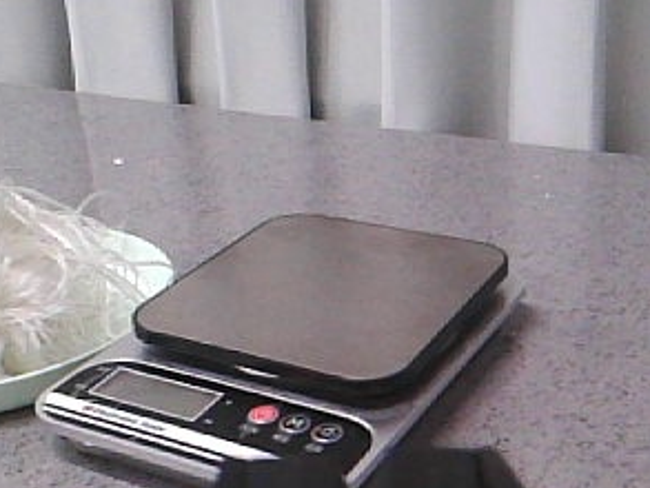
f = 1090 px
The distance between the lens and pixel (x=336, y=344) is 45.2 cm.
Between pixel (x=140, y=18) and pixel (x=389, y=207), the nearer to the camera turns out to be pixel (x=389, y=207).
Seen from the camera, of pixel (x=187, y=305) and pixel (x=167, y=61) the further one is pixel (x=167, y=61).
